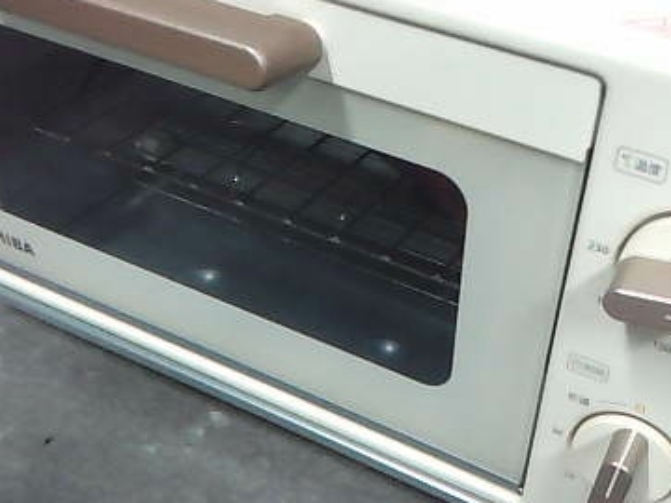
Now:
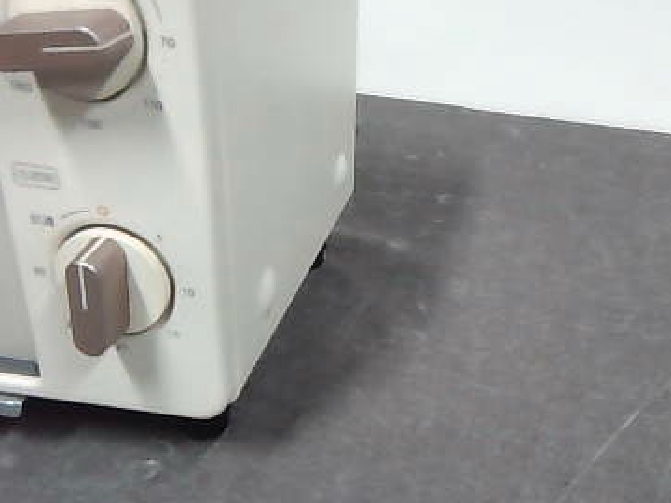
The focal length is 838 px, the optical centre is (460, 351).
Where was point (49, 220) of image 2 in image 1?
[585, 401]
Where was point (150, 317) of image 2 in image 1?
[649, 495]
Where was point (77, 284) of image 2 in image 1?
[608, 479]
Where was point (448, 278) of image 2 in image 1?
out of view
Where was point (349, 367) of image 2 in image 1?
out of view
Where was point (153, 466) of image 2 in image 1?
out of view
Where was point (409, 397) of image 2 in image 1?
out of view
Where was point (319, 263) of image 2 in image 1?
out of view
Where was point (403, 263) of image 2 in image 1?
out of view
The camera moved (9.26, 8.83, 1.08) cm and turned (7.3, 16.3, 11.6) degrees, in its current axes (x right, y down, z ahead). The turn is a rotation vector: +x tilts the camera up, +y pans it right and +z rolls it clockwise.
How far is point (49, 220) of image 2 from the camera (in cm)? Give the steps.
In image 1: (585, 401)
Lens distortion: small
With the camera's turn undone = (585, 401) rotated by (-7.3, -16.3, -11.6) degrees = (365, 507)
Parallax in x = 365 - 49 = 316 px
Pixels from centre = 365 - 460 = -95 px
Depth = (focal length * move right - pixels from centre * move ahead) / parallax = (838 * 9.26 - (-95) * 1.08) / 316 = (7759.88 - (-102.6)) / 316 = 7862.48 / 316 = 24.9 cm
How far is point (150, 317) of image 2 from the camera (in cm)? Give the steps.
In image 1: (649, 495)
Lens distortion: small
With the camera's turn undone = (649, 495) rotated by (-7.3, -16.3, -11.6) degrees = (446, 585)
Parallax in x = 446 - 150 = 296 px
Pixels from centre = 446 - 460 = -14 px
Depth = (focal length * move right - pixels from centre * move ahead) / parallax = (838 * 9.26 - (-14) * 1.08) / 296 = (7759.88 - (-15.12)) / 296 = 7775 / 296 = 26.3 cm
